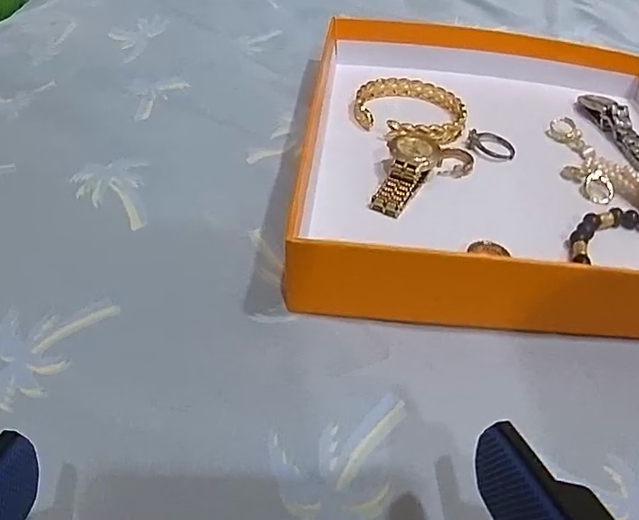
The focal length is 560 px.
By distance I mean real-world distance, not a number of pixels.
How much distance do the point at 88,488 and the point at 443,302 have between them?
119 millimetres

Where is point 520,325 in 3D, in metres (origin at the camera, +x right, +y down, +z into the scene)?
(0.067, 0.021, 0.176)

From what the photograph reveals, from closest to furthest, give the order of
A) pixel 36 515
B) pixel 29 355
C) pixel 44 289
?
pixel 36 515, pixel 29 355, pixel 44 289

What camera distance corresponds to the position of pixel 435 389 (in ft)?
0.532

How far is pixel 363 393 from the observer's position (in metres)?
0.160

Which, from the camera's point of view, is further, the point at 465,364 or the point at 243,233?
the point at 243,233

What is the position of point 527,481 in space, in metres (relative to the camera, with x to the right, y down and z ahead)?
(0.038, 0.039, 0.089)

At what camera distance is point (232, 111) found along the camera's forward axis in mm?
285

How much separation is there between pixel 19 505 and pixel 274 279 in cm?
12.1

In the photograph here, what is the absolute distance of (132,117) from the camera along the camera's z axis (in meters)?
0.282

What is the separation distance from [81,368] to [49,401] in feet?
0.050

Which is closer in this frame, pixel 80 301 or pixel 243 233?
pixel 80 301

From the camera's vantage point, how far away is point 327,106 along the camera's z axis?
27.6 cm

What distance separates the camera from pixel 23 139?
0.269 meters

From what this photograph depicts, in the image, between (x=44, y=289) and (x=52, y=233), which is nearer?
(x=44, y=289)

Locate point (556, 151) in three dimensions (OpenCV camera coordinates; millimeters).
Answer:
(123, -55, 265)

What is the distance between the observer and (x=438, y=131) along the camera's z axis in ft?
0.847

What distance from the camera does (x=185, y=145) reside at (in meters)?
0.259

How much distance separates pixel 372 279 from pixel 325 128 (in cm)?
12.2

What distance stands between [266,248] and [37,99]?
20.3 centimetres

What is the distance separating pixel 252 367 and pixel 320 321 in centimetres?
2.8

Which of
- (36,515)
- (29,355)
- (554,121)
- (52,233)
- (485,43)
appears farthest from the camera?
(485,43)

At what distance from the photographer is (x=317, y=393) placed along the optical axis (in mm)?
160
